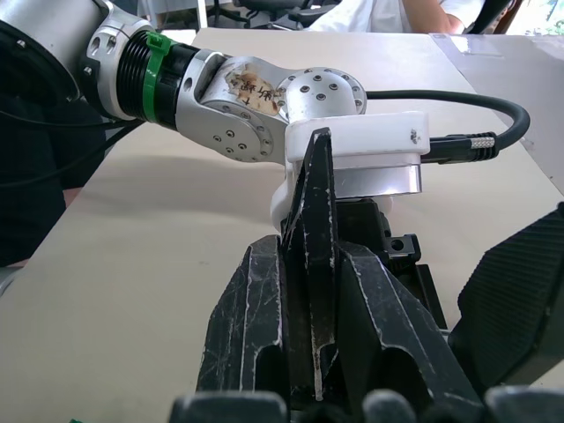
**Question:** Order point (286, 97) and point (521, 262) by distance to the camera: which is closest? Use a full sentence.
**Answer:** Looking at point (286, 97) and point (521, 262), what sits nearer the lens is point (521, 262).

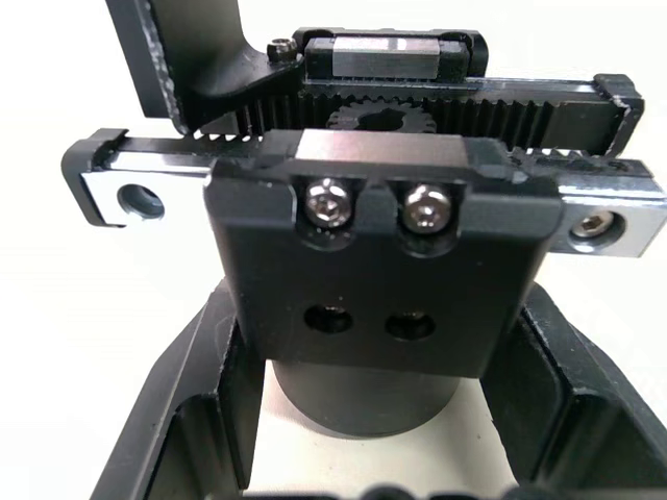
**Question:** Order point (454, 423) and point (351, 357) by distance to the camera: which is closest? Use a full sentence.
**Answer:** Looking at point (454, 423) and point (351, 357), what sits nearer the lens is point (351, 357).

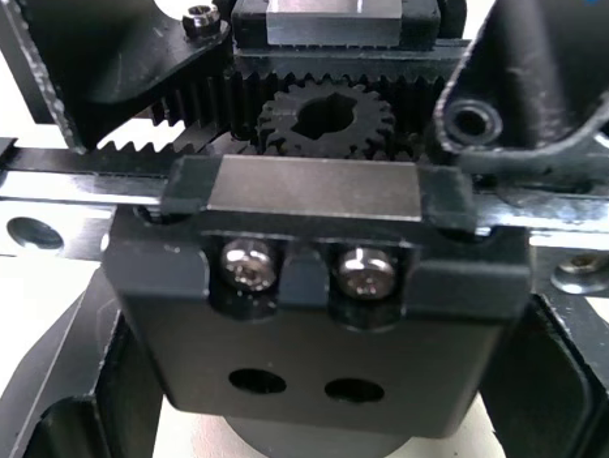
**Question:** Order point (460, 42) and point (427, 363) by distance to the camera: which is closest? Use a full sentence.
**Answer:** Looking at point (460, 42) and point (427, 363), what sits nearer the lens is point (427, 363).

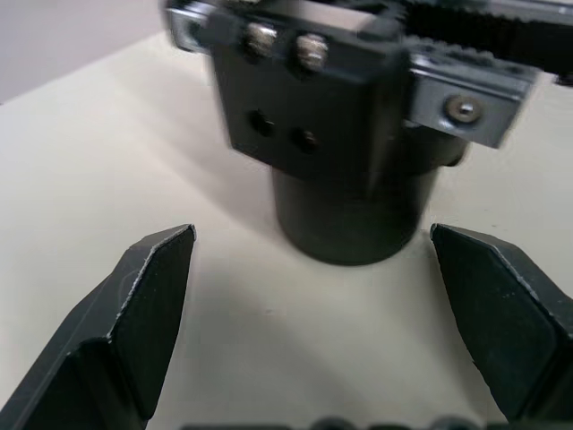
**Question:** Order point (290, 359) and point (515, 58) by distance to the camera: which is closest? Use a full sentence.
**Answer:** Looking at point (290, 359) and point (515, 58), what sits nearer the lens is point (515, 58).

